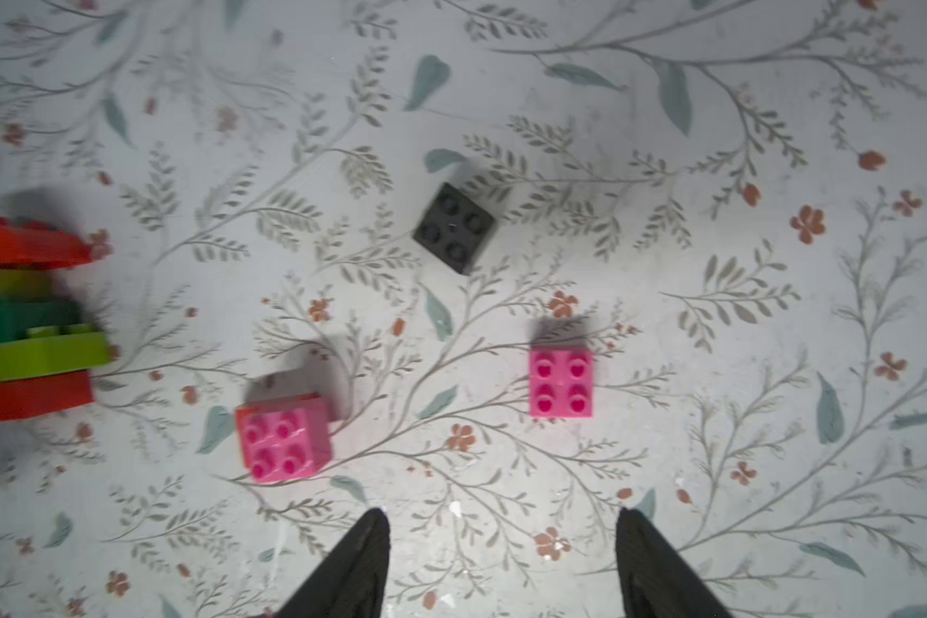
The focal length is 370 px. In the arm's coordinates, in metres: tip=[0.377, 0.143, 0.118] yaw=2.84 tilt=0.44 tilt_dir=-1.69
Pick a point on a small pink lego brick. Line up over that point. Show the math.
Small pink lego brick: at (561, 369)
Spot straight below the gripper: (526, 413)
Error right in the picture ≈ 0.018 m
Error up in the picture ≈ 0.027 m
Picture right, in the arm's axes = (cos(yaw), sin(yaw)) = (cos(2.84), sin(2.84)) = (-0.955, 0.297)
Picture up, in the arm's axes = (-sin(yaw), cos(yaw)) = (-0.297, -0.955)
Move = error right × picture right + error up × picture up = 0.018 × (-0.955, 0.297) + 0.027 × (-0.297, -0.955) = (-0.025, -0.020) m
New position = tip + move = (0.377, 0.143) + (-0.025, -0.020) = (0.352, 0.123) m
Distance to move = √((-0.025)² + (-0.020)²) = 0.032 m
Already lined up (within 0.02 m)? 0.032 ≥ 0.02, so no
